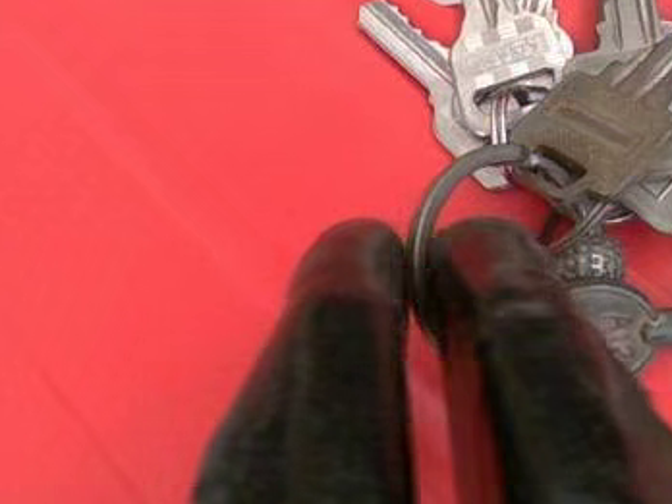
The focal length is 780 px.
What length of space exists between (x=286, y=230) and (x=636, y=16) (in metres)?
0.069

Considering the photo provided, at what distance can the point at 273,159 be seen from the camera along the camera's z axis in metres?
0.144

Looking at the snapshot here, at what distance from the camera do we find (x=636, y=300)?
4.22 inches

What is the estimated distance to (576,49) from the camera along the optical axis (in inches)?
4.96

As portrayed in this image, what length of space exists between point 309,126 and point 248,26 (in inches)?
1.07

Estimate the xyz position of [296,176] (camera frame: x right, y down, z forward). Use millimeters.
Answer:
(-8, -14, 141)

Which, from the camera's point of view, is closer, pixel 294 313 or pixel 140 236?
pixel 294 313

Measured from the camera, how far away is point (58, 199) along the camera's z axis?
0.161 m

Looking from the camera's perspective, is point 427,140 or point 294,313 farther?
point 427,140

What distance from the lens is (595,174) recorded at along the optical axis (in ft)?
0.325

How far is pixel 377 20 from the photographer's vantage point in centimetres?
13.5

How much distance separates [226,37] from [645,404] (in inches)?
4.46

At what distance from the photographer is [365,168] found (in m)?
0.137

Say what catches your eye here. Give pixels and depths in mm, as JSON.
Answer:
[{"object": "keys", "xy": [622, 120], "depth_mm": 101}]

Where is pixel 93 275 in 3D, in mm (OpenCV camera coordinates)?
(-47, 4, 154)

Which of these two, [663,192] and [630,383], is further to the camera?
[663,192]

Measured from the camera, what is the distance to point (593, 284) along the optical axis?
10.7 centimetres

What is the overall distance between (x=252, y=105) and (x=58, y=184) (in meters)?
0.045
